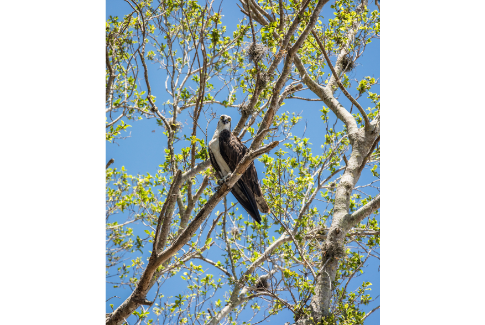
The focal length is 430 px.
**The length of the bird is what (m)? Leave out the unit.**
0.57

